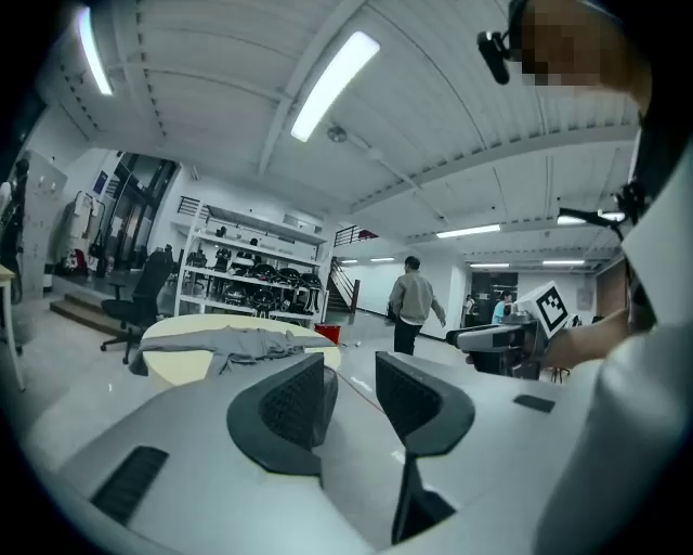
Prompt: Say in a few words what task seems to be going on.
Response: Probably handling or folding a grey garment

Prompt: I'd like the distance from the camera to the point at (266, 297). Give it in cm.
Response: 203 centimetres

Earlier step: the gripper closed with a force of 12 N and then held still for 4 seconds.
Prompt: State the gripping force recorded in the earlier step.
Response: 12 N

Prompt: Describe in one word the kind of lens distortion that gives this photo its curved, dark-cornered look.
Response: Fisheye

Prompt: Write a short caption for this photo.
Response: Gripper's view of a busy workshop

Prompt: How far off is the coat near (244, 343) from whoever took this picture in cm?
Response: 64 centimetres

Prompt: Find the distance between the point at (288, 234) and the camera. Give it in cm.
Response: 257 centimetres

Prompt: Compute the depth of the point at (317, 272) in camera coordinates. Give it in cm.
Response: 287 centimetres

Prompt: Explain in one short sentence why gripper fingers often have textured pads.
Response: The texture increases friction so that held objects are less likely to slip.

